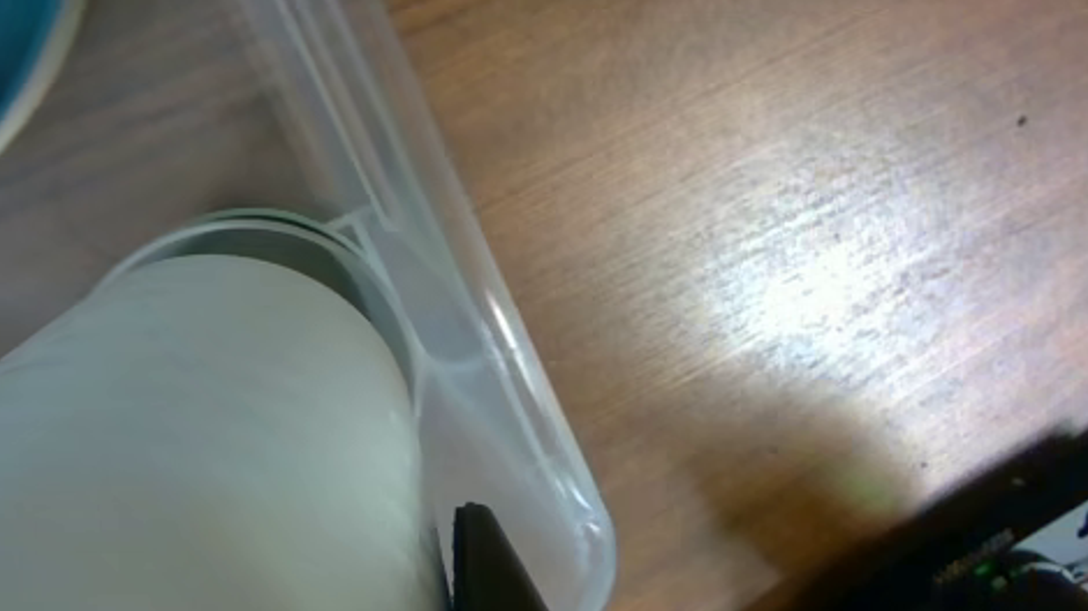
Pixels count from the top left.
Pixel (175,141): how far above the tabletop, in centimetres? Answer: 0.0
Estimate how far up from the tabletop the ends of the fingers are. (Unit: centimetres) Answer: 19.2
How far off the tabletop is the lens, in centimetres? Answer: 27.6
